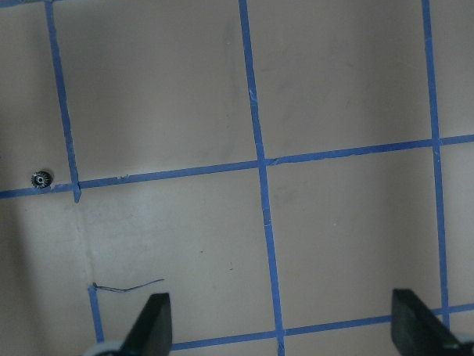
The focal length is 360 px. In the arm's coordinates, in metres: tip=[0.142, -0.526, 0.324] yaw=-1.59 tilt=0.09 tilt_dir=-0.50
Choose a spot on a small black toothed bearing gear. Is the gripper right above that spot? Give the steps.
Small black toothed bearing gear: at (41, 179)
Where the gripper would land: (252, 202)
Offset right in the image ≈ -0.275 m
Offset up in the image ≈ 0.039 m
Image right, in the arm's axes = (cos(yaw), sin(yaw)) = (cos(-1.59), sin(-1.59)) = (-0.019, -1.000)
Image up, in the arm's axes = (-sin(yaw), cos(yaw)) = (1.000, -0.019)
Move = offset right × image right + offset up × image up = -0.275 × (-0.019, -1.000) + 0.039 × (1.000, -0.019) = (0.044, 0.274) m
New position = tip + move = (0.142, -0.526) + (0.044, 0.274) = (0.186, -0.252) m
Distance to move = √(0.044² + 0.274²) = 0.278 m
Lined up (within 0.02 m)? 0.278 ≥ 0.02, so no
